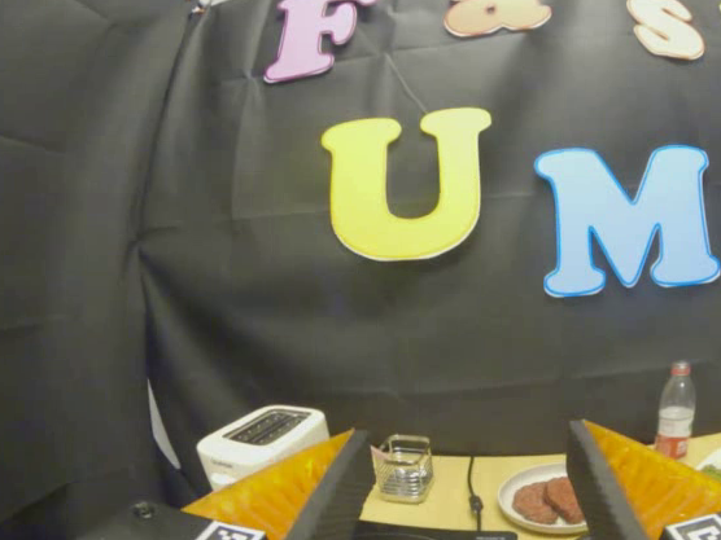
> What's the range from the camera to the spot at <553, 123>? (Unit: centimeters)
Maybe 72.6 centimeters.
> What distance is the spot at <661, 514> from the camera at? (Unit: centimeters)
About 6.3 centimeters.
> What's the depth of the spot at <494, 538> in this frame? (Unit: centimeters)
Close to 40.3 centimeters.
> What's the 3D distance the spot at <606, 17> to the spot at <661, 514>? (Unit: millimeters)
About 1093 millimeters.
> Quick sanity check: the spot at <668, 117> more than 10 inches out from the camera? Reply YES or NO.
YES
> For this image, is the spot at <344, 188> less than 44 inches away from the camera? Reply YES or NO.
YES
